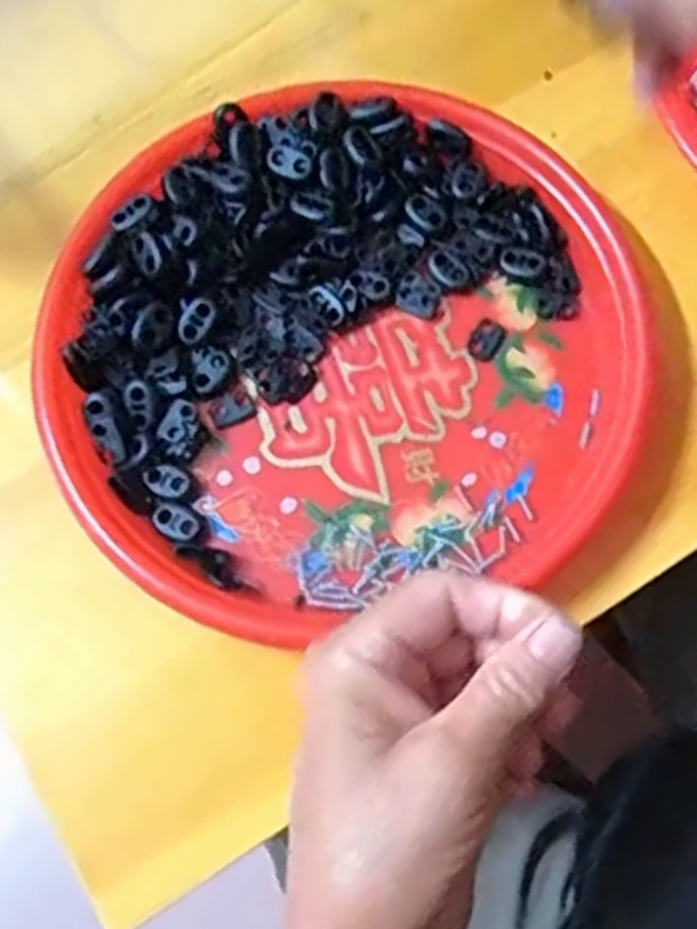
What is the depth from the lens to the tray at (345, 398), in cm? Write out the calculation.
Opposite edges: (30, 358), (659, 358)
Real span across the view ≈ 25.5 cm
Span in pixels = 659 - 30 = 629 px
Focal length ≈ 930 px
Depth = focal length · real span / span in pixels = 930 · 25.5 / 629 = 37.7 cm
